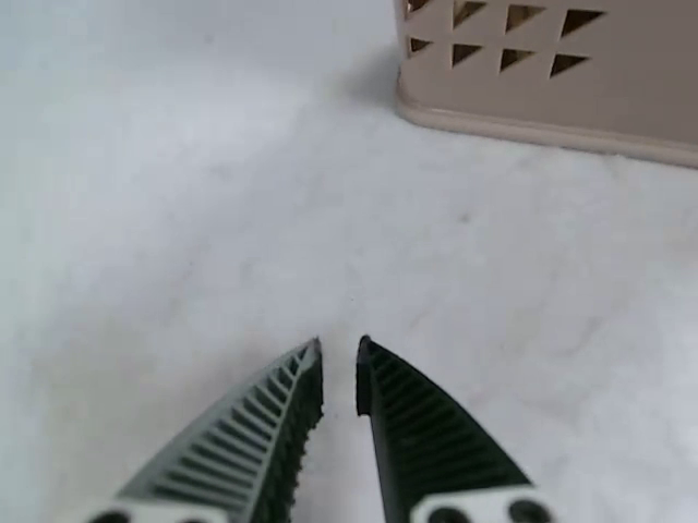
Q: Going by depth from the camera, is the spot at pixel <181, 445> the nearer one relative to the spot at pixel <230, 118>?
A: Yes.
Q: Going by depth from the camera, is the spot at pixel <223, 298> the nearer one relative to the spot at pixel <507, 20>?
A: No.
Q: Going by depth from the camera, is the spot at pixel <157, 439> the nearer one relative to the spot at pixel <89, 226>?
A: Yes.
Q: Could you estimate how far the spot at pixel <539, 460> is from the camera?
A: 14 centimetres.
Q: Give the 3D distance separating the spot at pixel <89, 226> and the spot at pixel <539, 460>.
A: 19 centimetres.
Q: How far is the spot at pixel <181, 445> from the spot at pixel <223, 298>?
A: 9 centimetres.
